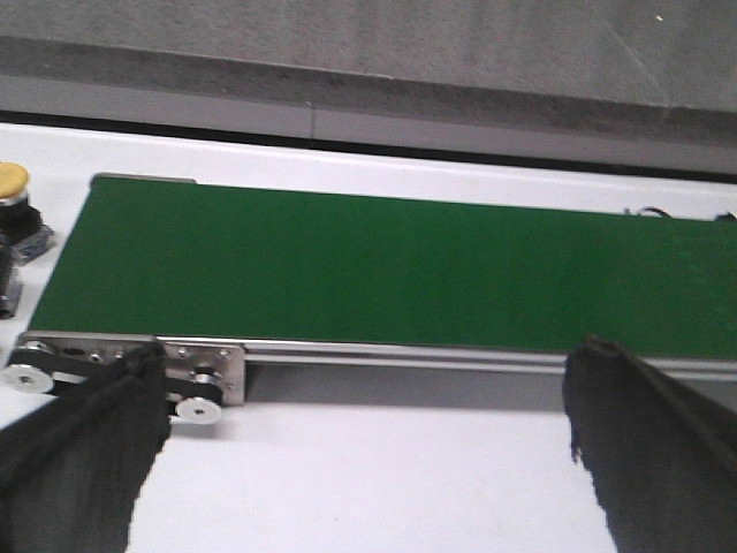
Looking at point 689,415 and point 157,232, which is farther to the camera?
point 157,232

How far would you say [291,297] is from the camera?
1.243ft

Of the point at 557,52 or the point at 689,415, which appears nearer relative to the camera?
the point at 689,415

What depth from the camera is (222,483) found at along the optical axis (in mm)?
354

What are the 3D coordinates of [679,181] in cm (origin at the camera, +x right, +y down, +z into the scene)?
(36.4, -8.2, 66.8)

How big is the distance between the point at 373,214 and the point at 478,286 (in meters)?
0.10

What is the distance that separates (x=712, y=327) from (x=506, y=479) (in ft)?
0.60

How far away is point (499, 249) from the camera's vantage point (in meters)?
0.44

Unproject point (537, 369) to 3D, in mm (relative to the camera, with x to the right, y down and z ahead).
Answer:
(113, 79, 381)

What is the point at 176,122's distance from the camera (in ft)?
1.98

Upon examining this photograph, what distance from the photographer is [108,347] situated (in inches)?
13.42

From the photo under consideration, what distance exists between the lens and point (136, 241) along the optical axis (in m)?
0.40

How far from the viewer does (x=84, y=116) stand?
23.44 inches

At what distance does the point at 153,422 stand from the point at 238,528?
0.28 metres

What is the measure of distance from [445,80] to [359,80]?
0.09 m

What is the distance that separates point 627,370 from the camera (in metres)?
0.09

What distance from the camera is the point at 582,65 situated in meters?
0.64

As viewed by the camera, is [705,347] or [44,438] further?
[705,347]

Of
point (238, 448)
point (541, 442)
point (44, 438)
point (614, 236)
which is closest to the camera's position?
point (44, 438)

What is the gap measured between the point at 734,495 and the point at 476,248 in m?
0.38

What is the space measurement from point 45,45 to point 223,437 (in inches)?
15.96

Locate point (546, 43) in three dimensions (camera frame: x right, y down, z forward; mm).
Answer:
(209, -245, 672)

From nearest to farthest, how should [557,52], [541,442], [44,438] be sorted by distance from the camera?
[44,438], [541,442], [557,52]
